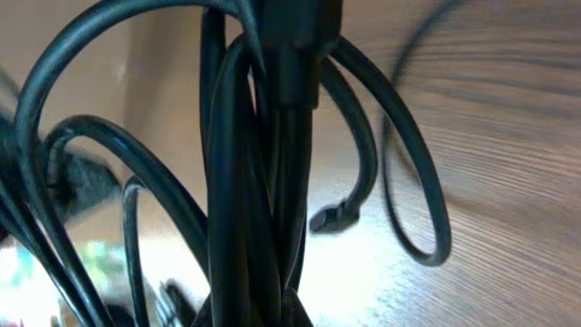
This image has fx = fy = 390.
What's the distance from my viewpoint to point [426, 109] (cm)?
It's about 24.7 cm away.

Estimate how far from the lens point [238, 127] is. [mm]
I'd say 73 mm.

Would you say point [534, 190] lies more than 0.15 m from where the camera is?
yes

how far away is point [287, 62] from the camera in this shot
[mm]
Estimated at 75 mm.

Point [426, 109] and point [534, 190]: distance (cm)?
roughly 7.5 cm

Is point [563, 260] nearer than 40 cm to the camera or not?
yes

